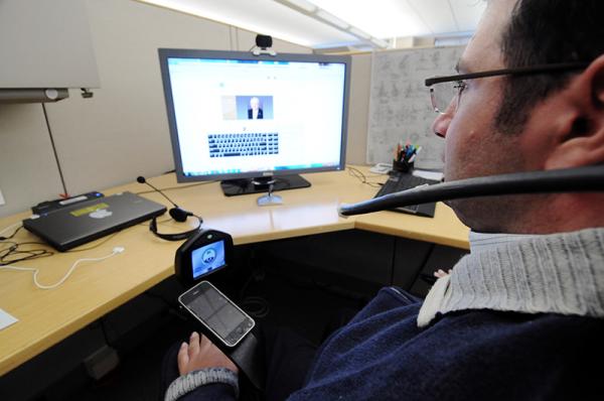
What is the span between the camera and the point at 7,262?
22.9 inches

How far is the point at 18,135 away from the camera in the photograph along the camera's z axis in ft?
2.70

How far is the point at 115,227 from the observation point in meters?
0.69

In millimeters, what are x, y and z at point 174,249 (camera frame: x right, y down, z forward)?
(-283, 108, 645)

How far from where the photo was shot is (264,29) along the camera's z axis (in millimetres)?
5555

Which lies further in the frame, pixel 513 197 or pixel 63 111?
pixel 63 111

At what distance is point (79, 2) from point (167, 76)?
0.23 m

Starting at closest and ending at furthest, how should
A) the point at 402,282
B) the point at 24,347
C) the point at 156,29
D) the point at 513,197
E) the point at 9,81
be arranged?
the point at 513,197, the point at 24,347, the point at 9,81, the point at 156,29, the point at 402,282

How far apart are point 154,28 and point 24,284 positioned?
98 centimetres

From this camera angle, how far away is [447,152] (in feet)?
1.29

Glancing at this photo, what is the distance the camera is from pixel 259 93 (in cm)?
93

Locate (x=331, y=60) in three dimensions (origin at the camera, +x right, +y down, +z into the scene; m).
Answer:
(0.10, -0.47, 0.97)

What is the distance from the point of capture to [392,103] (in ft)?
4.00

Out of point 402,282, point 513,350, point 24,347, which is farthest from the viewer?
point 402,282

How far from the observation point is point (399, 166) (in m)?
1.18

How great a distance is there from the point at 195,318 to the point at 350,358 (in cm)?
28

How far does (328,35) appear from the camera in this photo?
5.96m

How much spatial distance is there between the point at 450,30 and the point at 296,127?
20.7 feet

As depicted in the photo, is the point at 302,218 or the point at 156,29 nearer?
the point at 302,218

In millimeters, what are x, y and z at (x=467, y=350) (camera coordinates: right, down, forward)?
(145, 131, 253)

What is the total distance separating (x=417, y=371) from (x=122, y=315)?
50.5 inches

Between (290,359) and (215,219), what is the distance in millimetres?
404

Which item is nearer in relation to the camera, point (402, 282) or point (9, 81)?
point (9, 81)
